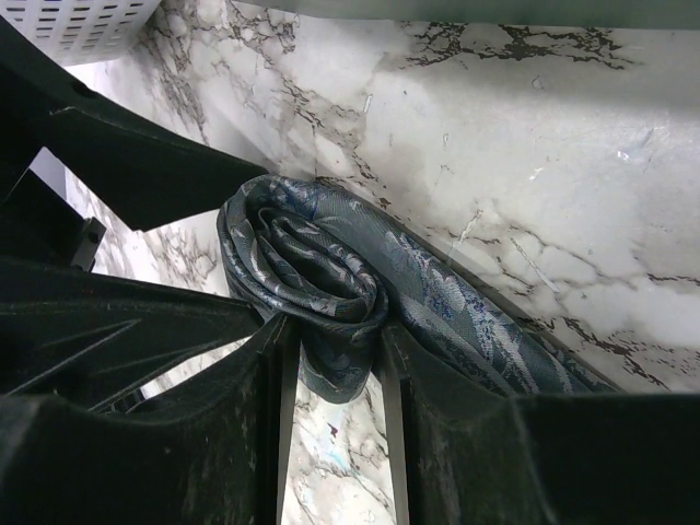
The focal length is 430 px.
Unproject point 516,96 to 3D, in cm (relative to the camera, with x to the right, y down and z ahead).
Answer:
(4.2, -4.3, 10.9)

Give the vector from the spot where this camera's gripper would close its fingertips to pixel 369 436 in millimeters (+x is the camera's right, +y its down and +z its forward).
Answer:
(12, 50, 25)

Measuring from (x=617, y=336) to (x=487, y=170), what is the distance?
5.3cm

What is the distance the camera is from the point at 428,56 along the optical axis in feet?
0.415

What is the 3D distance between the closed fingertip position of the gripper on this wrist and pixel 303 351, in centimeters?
1.5

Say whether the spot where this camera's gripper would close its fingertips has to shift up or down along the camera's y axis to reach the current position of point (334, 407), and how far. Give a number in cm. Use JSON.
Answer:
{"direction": "down", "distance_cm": 4.3}

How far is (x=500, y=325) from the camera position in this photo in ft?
0.371

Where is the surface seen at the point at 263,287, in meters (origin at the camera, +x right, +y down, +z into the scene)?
(-0.029, 0.007, 0.136)

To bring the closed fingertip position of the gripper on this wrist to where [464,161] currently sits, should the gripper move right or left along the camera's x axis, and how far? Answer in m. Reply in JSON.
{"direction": "right", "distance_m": 0.038}

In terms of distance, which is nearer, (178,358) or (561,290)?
(561,290)

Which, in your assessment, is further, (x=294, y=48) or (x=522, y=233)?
(x=294, y=48)

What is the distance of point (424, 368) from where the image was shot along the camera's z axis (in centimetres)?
9.1

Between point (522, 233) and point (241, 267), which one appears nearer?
point (522, 233)

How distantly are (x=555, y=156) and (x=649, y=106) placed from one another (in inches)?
0.84

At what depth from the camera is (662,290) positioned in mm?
93

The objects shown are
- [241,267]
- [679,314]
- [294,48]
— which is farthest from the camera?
[294,48]

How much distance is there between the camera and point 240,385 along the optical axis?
8.2cm

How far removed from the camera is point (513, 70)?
10.9 cm

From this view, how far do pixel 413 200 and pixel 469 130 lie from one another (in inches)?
1.11

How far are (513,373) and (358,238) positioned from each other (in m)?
0.068

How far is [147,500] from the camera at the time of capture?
1.98 inches

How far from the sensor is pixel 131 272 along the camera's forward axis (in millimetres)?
385

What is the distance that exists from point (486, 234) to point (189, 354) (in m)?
0.106

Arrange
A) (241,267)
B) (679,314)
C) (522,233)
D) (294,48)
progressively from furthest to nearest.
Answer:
(294,48) → (241,267) → (522,233) → (679,314)

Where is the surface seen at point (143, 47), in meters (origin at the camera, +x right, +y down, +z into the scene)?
(-0.141, -0.146, 0.284)

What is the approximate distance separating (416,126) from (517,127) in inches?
1.32

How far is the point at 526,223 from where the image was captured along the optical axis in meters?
0.113
